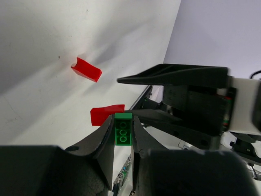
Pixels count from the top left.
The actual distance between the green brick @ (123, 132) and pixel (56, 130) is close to 0.12m.
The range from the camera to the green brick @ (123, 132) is 0.15m.
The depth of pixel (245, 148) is 0.45m.
